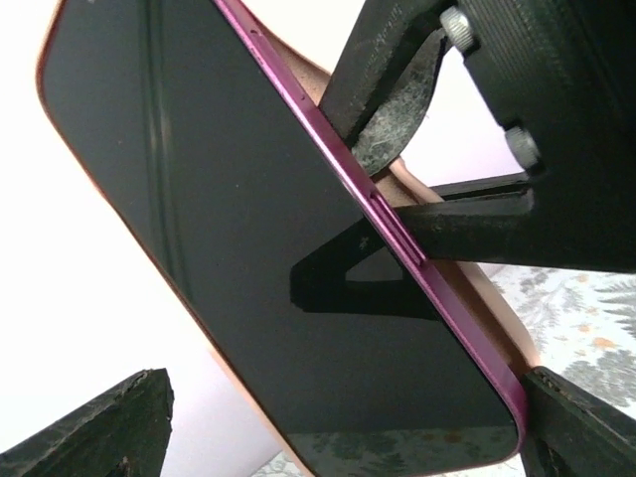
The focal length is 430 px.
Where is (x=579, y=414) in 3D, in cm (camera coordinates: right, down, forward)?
(4.2, 2.9, 6.8)

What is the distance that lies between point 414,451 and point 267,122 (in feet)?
0.268

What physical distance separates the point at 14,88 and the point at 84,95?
27.9cm

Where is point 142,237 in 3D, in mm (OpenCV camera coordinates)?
(-51, 0, 127)

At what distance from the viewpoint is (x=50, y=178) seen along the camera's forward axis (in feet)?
1.145

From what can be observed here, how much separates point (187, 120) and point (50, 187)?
313 mm

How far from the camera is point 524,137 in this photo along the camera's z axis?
6.4cm

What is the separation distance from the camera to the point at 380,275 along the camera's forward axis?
86mm

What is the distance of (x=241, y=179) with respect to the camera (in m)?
0.096

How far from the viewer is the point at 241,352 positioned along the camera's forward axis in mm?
122

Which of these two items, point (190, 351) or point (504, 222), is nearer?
point (504, 222)

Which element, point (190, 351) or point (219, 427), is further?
point (219, 427)

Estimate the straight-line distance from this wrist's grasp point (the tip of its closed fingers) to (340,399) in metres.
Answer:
0.013

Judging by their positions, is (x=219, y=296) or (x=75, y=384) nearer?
(x=219, y=296)

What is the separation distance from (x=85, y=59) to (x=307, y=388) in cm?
10.0

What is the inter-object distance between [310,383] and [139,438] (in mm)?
43

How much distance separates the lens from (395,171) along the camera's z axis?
0.093 metres

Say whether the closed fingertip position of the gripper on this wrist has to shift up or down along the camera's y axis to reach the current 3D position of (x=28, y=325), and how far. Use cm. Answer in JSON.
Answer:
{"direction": "down", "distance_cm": 3.9}

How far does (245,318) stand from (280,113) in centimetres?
5.6

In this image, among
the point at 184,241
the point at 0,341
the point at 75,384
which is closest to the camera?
the point at 184,241

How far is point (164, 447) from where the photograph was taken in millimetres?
93

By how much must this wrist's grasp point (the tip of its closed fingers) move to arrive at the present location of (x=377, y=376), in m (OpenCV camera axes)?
(0.008, -0.003, 0.002)

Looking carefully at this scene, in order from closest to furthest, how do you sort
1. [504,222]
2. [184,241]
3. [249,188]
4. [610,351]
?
[504,222] → [249,188] → [184,241] → [610,351]

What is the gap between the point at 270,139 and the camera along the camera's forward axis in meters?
0.088

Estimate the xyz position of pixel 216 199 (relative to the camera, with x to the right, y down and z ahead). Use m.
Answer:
(-0.024, -0.009, 0.103)

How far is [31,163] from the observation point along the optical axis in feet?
1.120

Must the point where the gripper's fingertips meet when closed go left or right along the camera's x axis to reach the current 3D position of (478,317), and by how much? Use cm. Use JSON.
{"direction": "right", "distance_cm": 2.8}
